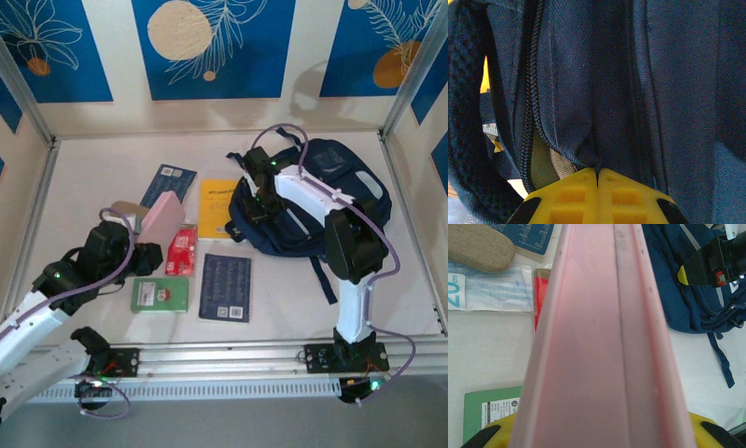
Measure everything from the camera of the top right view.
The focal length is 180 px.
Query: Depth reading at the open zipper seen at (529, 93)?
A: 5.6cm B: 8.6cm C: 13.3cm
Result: B
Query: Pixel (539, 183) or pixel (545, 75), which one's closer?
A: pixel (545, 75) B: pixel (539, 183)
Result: A
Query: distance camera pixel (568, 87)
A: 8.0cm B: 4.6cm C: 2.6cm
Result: A
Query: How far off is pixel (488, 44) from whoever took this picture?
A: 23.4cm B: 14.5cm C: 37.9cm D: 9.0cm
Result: D
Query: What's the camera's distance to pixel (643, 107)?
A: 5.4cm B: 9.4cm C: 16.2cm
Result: B
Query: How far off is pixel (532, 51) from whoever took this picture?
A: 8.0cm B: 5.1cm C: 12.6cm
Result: A
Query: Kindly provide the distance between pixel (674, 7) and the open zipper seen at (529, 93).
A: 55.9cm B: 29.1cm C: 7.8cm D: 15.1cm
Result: C
